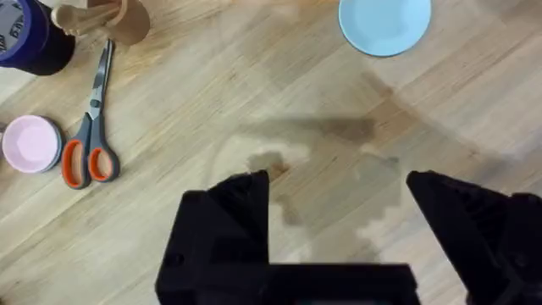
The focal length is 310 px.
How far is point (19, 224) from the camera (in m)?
0.440
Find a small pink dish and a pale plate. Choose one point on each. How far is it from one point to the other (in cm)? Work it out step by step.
Small pink dish: pixel (30, 141), depth: about 42.9 cm
Pale plate: pixel (385, 24), depth: about 39.7 cm
Gap in the image plane: about 50.5 cm
Depth gap = 42.9 - 39.7 = 3.2 cm
Total distance = sqrt(gap in the image plane^2 + depth gap^2) = sqrt(50.5^2 + 3.2^2) = 50.6 cm
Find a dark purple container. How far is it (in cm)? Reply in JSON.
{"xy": [30, 38], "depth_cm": 37.0}
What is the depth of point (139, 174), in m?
0.427
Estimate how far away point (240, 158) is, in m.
0.415
